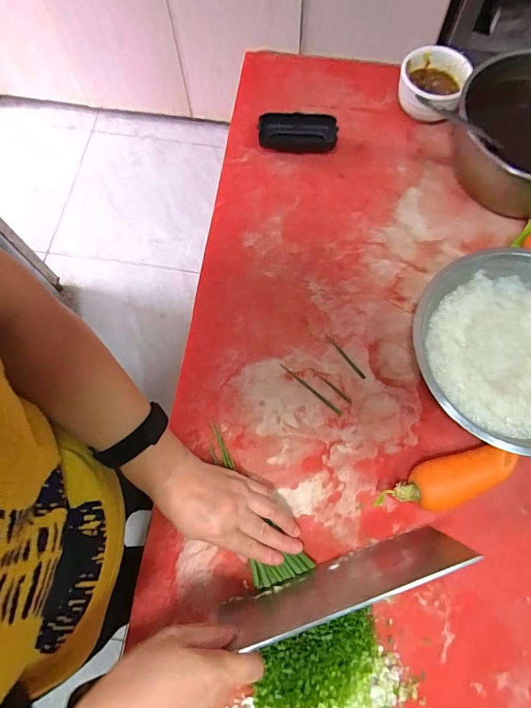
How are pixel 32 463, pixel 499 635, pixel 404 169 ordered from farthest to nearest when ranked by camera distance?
pixel 404 169 → pixel 499 635 → pixel 32 463

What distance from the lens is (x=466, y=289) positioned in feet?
1.470

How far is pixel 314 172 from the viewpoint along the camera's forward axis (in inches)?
22.86

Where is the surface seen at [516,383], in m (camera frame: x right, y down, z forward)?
(0.273, 0.032, 0.408)

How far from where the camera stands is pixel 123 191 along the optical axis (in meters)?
1.589

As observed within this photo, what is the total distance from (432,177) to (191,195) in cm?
125.1

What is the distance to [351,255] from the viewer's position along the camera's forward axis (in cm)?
52.9

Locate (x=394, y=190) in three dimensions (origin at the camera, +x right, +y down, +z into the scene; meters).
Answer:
(0.185, -0.229, 0.569)

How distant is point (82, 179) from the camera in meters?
1.596

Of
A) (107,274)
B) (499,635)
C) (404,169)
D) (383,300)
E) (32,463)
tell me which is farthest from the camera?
(107,274)

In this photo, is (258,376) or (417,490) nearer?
(417,490)

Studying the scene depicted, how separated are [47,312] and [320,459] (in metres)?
0.298

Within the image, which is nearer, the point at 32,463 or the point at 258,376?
the point at 32,463

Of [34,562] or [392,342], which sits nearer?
[34,562]

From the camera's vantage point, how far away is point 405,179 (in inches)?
22.75

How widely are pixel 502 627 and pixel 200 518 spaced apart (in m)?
0.325

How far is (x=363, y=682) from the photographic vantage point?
1.100 feet

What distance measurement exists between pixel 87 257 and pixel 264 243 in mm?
1237

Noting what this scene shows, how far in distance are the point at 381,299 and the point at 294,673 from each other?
1.382 ft

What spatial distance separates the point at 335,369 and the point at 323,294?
103 mm

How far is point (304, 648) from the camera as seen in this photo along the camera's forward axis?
33.8cm

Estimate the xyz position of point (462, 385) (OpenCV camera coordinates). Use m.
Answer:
(0.212, 0.034, 0.404)

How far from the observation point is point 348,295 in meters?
0.510
